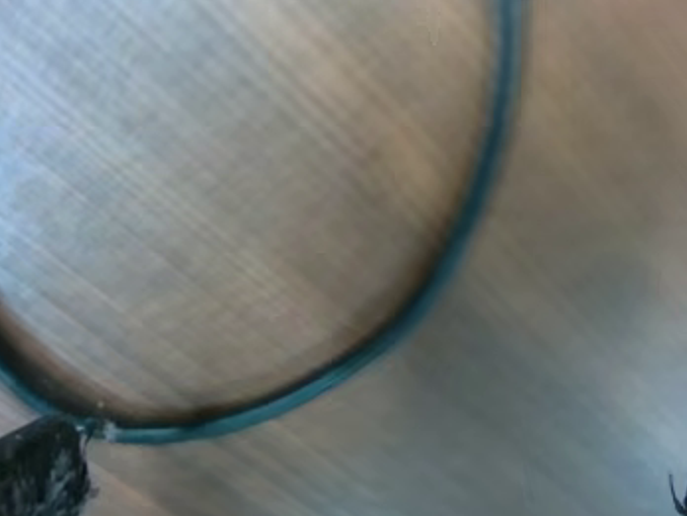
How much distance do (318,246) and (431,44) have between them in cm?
4.9

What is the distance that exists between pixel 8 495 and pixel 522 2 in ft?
0.39

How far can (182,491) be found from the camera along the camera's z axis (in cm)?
16.1

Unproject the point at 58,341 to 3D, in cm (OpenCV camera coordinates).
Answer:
(-6.3, 1.8, 14.8)

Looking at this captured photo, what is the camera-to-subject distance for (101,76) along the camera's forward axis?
130mm

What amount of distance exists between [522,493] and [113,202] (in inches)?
4.72

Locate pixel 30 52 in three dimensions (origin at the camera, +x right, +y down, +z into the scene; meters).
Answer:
(-0.061, -0.040, 0.129)

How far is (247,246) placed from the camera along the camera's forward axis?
0.464 ft

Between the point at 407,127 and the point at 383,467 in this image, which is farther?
the point at 383,467

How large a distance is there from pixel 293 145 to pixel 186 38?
0.03 m

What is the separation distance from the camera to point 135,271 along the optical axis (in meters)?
0.14

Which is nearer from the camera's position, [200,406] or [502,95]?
[502,95]

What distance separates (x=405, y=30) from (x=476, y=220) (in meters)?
0.04

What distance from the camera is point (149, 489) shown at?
160 millimetres

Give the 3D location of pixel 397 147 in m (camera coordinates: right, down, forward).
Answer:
(0.012, -0.023, 0.135)

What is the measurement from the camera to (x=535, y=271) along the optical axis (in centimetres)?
14.3

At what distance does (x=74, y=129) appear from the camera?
5.25 inches

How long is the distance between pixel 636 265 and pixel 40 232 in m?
0.13

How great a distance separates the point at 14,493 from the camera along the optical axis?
0.275ft

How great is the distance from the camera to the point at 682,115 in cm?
13.3

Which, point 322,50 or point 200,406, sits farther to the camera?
point 200,406
